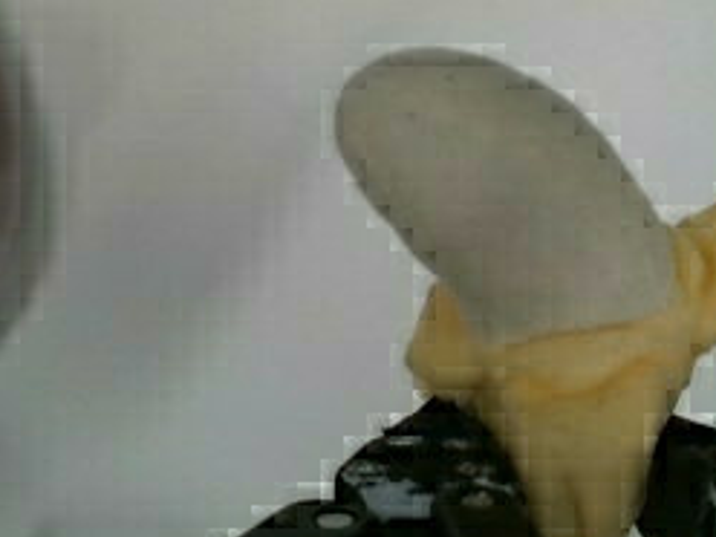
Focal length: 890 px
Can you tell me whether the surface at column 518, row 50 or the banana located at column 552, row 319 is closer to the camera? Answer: banana located at column 552, row 319
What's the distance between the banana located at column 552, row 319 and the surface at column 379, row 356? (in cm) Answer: 24.2
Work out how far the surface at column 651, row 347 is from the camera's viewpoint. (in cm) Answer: 14.5
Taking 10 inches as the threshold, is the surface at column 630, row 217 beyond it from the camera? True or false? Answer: False
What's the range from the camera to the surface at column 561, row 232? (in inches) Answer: 5.7
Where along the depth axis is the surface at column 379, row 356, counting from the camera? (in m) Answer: 0.386
